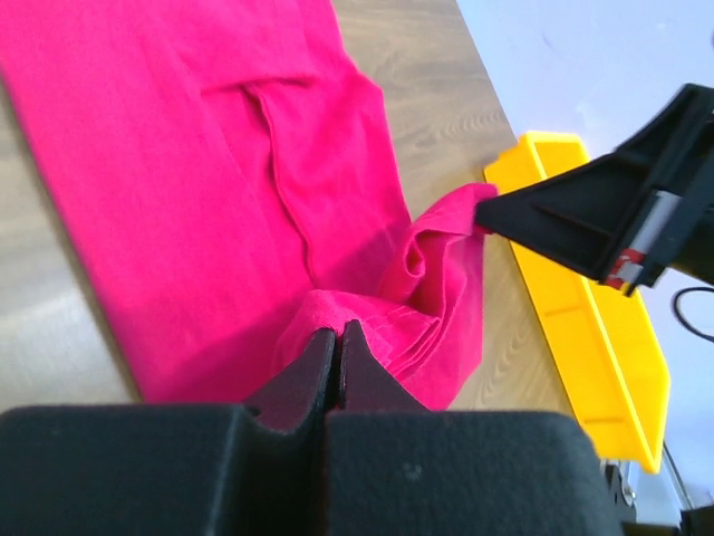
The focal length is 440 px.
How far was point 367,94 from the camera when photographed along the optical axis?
0.31m

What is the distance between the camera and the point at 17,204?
0.516ft

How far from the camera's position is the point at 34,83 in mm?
171

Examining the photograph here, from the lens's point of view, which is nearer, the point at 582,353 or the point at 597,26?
the point at 582,353

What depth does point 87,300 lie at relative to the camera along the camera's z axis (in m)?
0.17

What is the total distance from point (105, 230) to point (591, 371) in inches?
17.95

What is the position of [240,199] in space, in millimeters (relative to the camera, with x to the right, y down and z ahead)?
(-60, -37, 219)

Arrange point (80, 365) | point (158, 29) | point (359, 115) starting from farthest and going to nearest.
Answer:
point (359, 115)
point (158, 29)
point (80, 365)

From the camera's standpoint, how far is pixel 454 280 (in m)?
0.23

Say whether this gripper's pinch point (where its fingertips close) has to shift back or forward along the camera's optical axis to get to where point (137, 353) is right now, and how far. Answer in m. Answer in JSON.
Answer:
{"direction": "forward", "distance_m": 0.021}

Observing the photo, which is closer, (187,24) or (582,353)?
(187,24)

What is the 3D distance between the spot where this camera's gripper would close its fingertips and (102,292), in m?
0.10

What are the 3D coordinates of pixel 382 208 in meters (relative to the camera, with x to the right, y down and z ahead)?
(0.015, -0.045, 0.300)

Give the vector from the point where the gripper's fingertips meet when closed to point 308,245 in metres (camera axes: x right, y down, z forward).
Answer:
(-0.022, -0.034, 0.096)

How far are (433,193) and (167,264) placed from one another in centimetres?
25.7

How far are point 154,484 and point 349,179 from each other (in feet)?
0.87

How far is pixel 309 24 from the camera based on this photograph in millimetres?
303

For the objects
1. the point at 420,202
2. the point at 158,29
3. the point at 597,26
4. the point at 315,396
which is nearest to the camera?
the point at 315,396

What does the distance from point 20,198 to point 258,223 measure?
0.318 feet

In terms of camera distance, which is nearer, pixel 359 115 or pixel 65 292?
pixel 65 292

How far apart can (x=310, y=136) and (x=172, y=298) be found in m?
0.14

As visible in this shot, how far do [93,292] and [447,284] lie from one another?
6.26 inches

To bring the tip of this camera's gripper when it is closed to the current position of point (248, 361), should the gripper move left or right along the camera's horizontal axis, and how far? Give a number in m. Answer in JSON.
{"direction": "left", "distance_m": 0.045}

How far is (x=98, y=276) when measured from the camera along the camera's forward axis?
0.552 ft

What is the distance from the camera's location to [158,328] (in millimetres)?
177

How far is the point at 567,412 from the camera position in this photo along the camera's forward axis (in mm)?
467

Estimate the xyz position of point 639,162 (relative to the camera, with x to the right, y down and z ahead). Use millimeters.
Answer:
(136, -54, 211)
